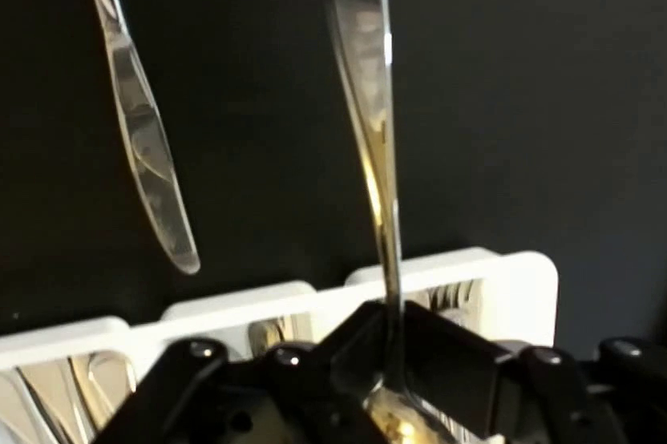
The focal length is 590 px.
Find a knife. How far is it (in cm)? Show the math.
Location: (145, 141)
Opposite edges: (122, 135), (162, 124)
Size in pixels = √((162 − 122)² + (135 − 124)²) = 41 px
Real size ≈ 1.8 cm
Depth = focal length × real size / size in pixels = 590 × 1.8 / 41 = 25.9 cm
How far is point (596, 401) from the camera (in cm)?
10.2
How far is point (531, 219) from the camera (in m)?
0.302
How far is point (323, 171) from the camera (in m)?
0.274
